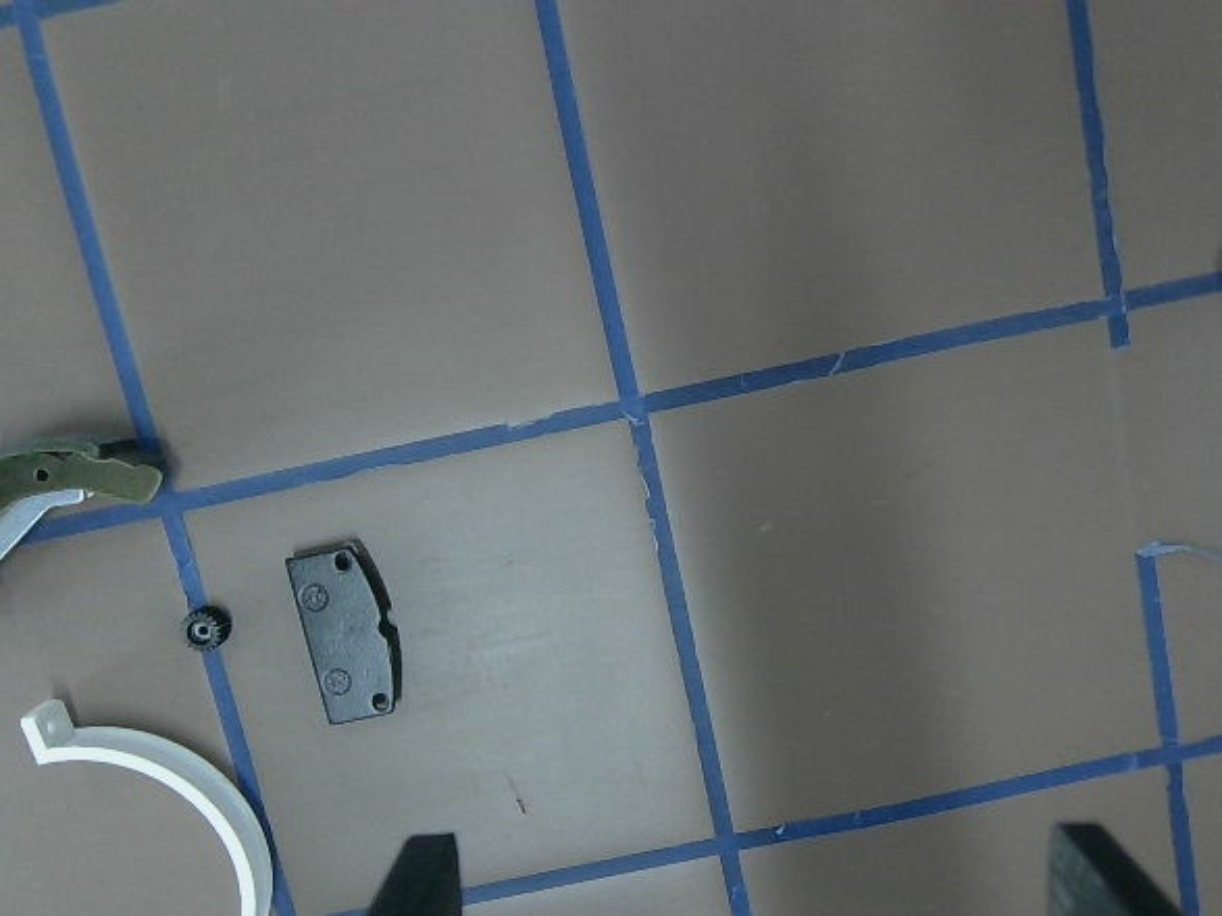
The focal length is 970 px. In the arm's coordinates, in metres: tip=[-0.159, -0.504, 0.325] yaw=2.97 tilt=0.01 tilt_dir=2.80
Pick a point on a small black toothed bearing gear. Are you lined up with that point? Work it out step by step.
Small black toothed bearing gear: at (205, 625)
Where the gripper would land: (692, 541)
Gap right in the picture ~ -0.246 m
Gap up in the picture ~ -0.038 m
Picture right, in the arm's axes = (cos(yaw), sin(yaw)) = (cos(2.97), sin(2.97)) = (-0.985, 0.171)
Picture up, in the arm's axes = (-sin(yaw), cos(yaw)) = (-0.171, -0.985)
Move = gap right * picture right + gap up * picture up = -0.246 * (-0.985, 0.171) + (-0.038) * (-0.171, -0.985) = (0.249, -0.005) m
Target = tip + move = (-0.159, -0.504) + (0.249, -0.005) = (0.090, -0.509) m
Distance to move = sqrt(0.249**2 + (-0.005)**2) = 0.249 m
Lined up (within 0.02 m)? 0.249 >= 0.02, so no
